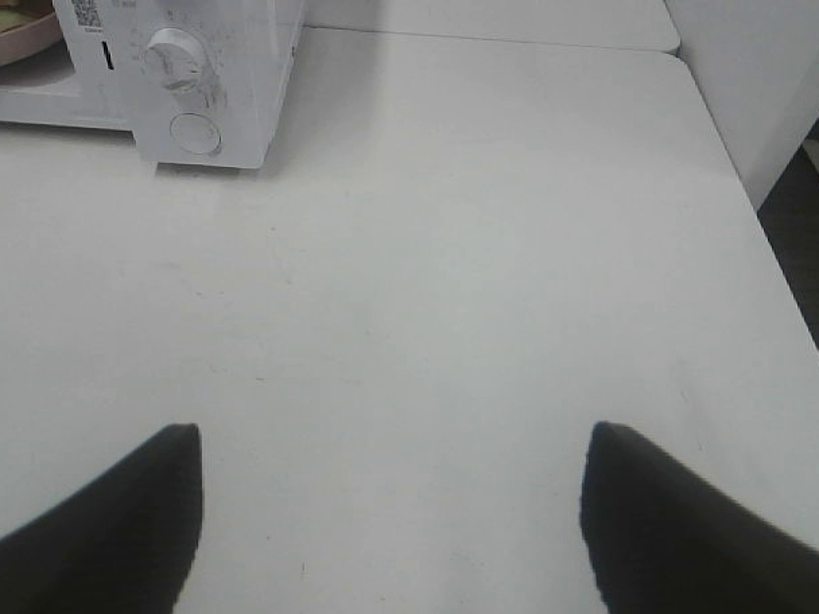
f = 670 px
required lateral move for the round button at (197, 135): left
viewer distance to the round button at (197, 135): 19.4 inches
